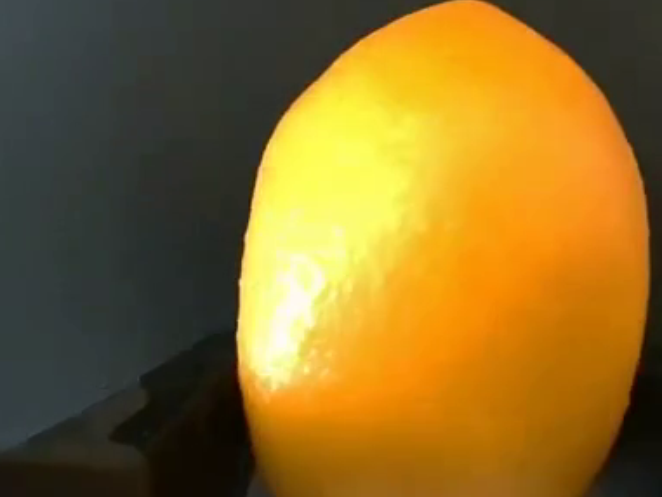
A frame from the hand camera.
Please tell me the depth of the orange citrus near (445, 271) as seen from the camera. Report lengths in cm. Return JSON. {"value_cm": 6.4}
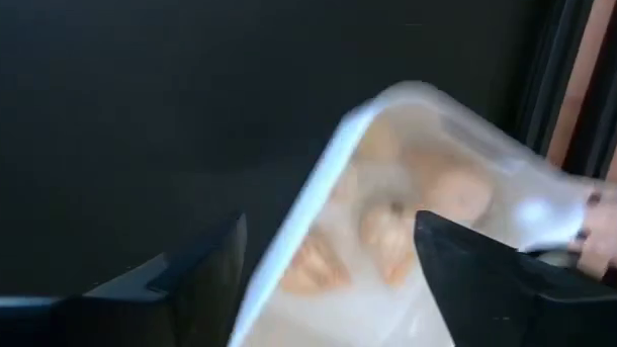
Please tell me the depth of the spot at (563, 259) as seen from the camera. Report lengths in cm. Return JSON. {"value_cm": 19.7}
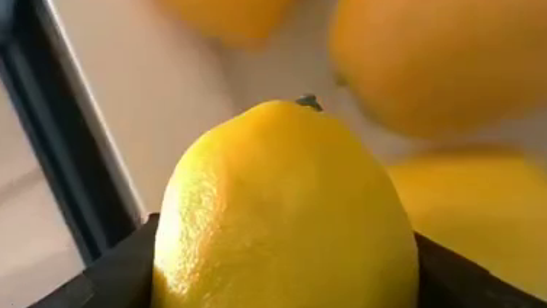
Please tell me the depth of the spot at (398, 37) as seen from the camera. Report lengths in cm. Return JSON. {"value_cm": 11.7}
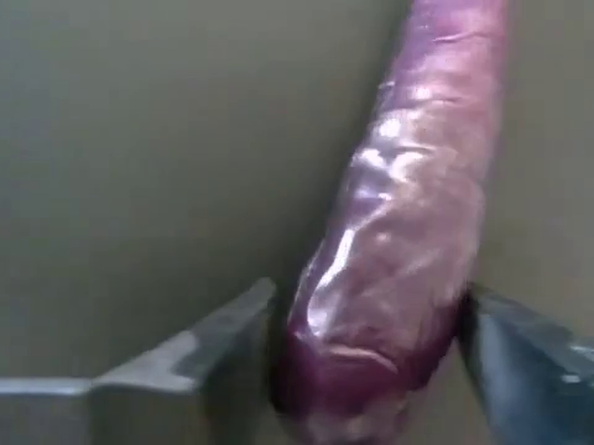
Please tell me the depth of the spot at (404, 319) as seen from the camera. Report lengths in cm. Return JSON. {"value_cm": 8.3}
